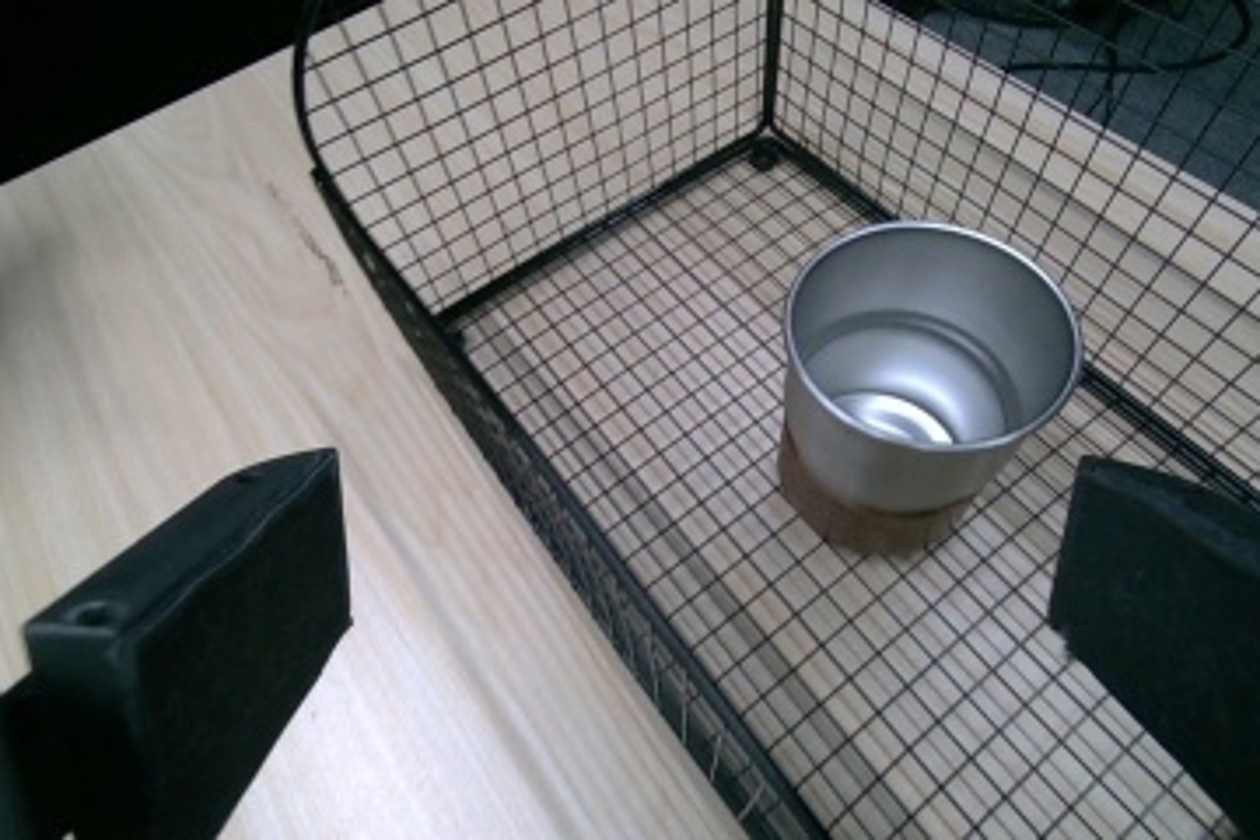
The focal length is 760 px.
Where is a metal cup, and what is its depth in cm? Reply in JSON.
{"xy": [936, 337], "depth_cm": 25.6}
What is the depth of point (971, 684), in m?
0.244
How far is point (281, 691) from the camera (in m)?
0.076
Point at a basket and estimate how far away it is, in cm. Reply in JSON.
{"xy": [593, 162], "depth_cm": 38.8}
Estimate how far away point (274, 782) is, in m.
0.252
